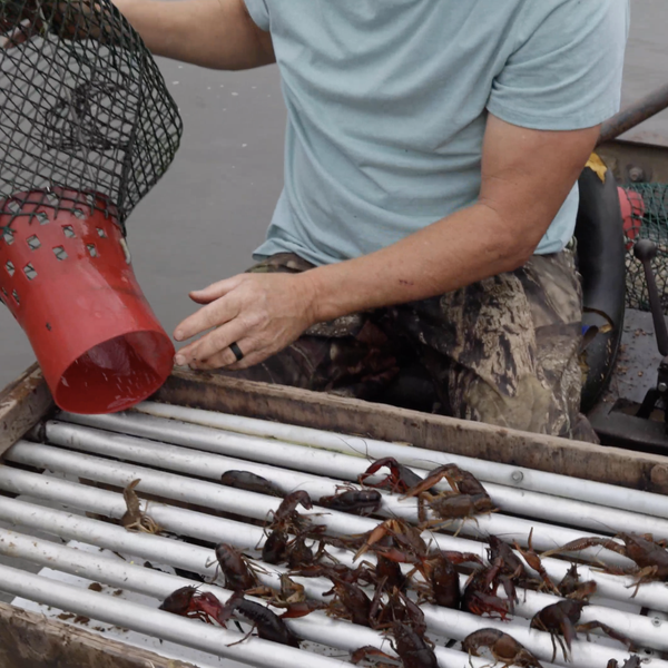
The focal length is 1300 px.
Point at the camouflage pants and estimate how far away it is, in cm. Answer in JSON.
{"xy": [455, 351], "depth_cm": 169.4}
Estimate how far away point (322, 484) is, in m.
1.434
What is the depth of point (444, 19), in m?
1.576
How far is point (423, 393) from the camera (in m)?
1.837
